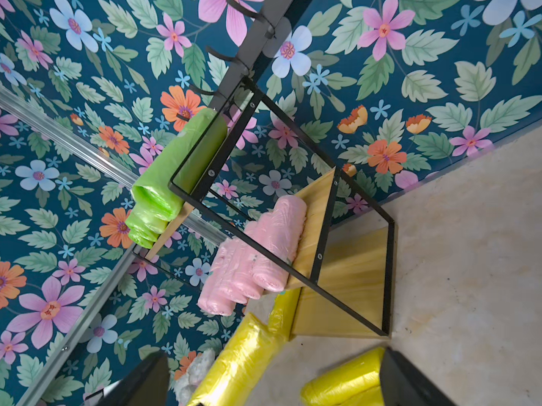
Tell me whether the jaws would still fall short of the yellow roll located at column 355, row 376 once pushed 40 cm along their axis.
Options: No | Yes
Answer: No
up or down in the picture so the gripper points at the yellow roll located at column 355, row 376
Options: down | up
Answer: down
How far must I push the gripper forward so the fingertips line up with the pink roll located at column 284, row 227?
Options: 170 cm | 92 cm | 27 cm | 49 cm
Answer: 27 cm
Left or right: where is the yellow roll located at column 355, row 376 relative to the jaws?
Options: right | left
Answer: right
Should you shift left or right to be lined up with the pink roll located at column 284, row 227?
Options: left | right
Answer: right
